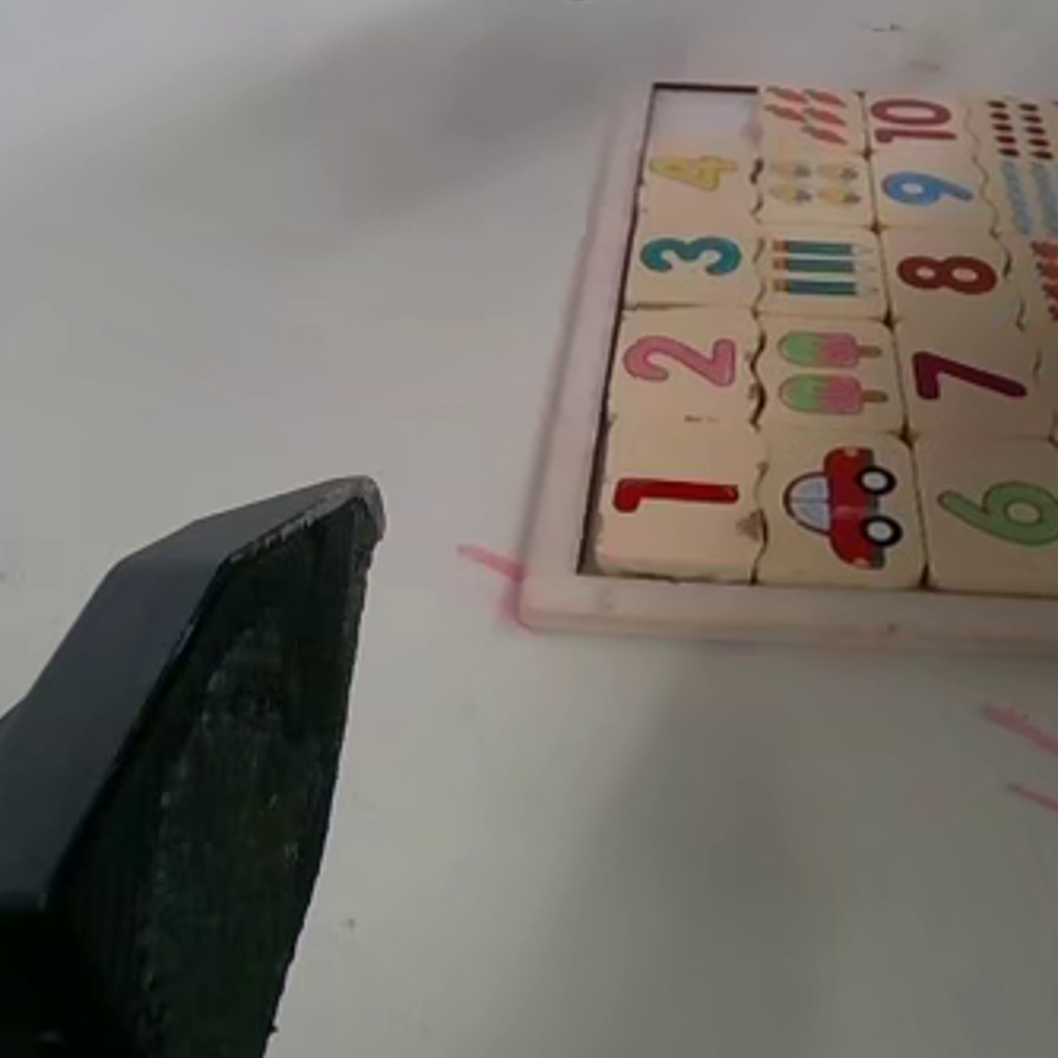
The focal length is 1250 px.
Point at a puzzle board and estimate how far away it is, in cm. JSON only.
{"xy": [888, 400], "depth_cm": 23.6}
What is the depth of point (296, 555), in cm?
8.2
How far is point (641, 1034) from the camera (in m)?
0.146
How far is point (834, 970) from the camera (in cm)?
15.4
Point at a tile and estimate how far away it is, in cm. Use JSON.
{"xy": [837, 495], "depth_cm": 21.5}
